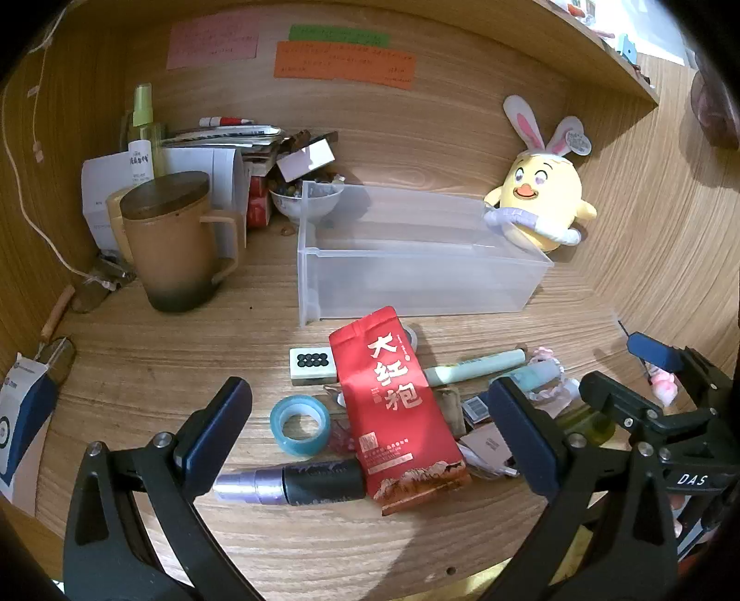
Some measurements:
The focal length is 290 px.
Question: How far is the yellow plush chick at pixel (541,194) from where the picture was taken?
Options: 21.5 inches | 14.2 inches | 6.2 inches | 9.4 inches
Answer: 14.2 inches

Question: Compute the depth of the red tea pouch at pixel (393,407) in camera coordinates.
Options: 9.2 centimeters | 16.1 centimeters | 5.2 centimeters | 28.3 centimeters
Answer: 16.1 centimeters

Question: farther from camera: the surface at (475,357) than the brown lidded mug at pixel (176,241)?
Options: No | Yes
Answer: Yes

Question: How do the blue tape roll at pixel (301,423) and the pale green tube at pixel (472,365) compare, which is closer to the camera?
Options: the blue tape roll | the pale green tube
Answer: the blue tape roll

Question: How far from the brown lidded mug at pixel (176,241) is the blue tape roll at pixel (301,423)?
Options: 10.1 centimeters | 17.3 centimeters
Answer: 17.3 centimeters

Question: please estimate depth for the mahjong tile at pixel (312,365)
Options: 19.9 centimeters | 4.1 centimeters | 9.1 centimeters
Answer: 19.9 centimeters

